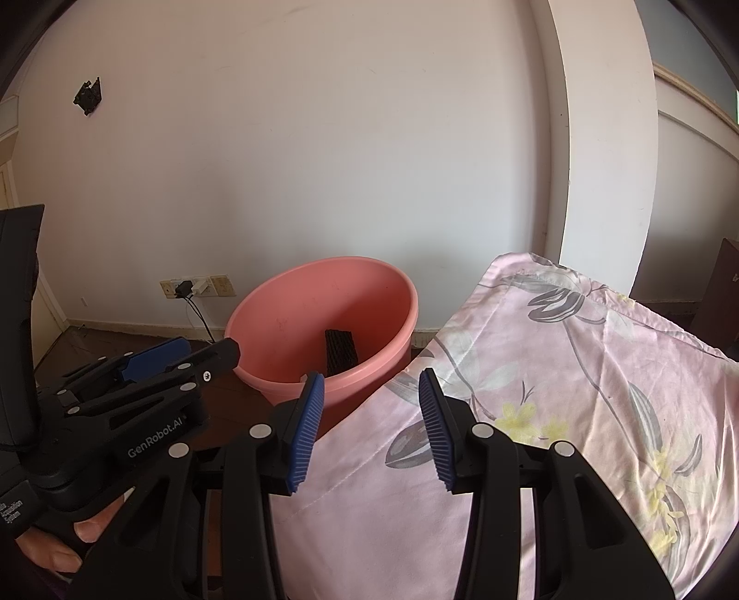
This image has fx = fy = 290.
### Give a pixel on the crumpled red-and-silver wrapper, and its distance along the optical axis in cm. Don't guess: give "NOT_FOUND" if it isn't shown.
NOT_FOUND

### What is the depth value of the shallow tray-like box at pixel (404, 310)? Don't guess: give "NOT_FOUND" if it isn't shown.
NOT_FOUND

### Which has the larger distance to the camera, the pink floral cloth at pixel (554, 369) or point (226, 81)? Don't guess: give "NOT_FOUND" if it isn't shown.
It's point (226, 81).

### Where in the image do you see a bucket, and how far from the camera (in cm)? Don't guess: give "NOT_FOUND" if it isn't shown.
(324, 305), 42.7 cm

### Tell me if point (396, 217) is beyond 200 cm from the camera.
no

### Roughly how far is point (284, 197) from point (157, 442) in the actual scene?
Around 72.6 cm.

